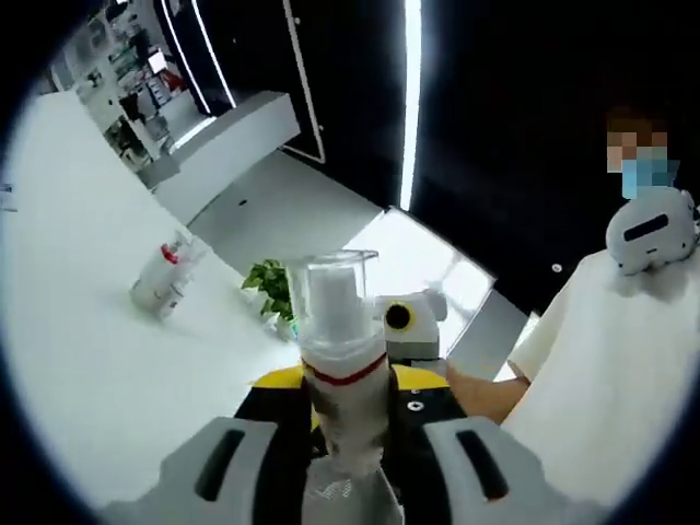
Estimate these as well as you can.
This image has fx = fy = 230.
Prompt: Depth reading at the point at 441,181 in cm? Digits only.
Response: 235

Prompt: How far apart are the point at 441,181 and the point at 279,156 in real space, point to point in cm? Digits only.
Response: 293

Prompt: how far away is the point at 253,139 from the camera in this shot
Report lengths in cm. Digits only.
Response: 253

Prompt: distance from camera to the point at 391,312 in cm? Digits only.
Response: 21

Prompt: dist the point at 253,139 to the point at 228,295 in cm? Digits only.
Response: 252

